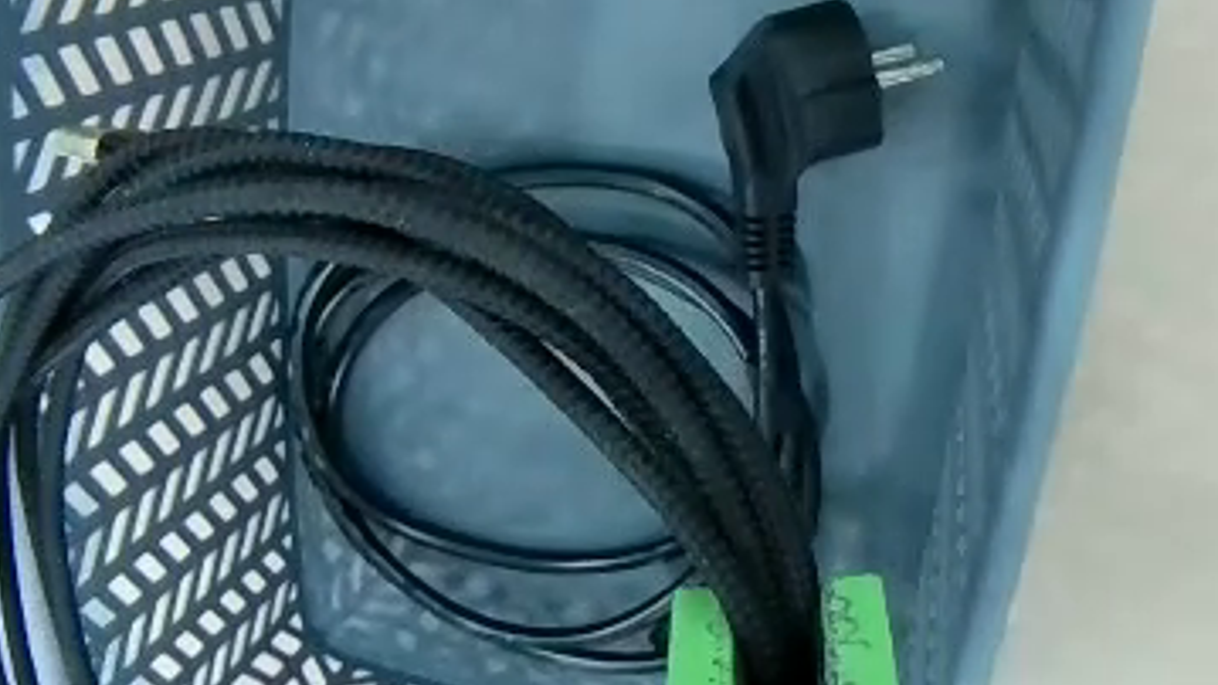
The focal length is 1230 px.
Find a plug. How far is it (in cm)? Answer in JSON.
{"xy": [802, 79], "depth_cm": 26.8}
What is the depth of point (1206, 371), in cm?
32.4
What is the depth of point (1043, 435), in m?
0.20
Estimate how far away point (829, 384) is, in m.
0.34
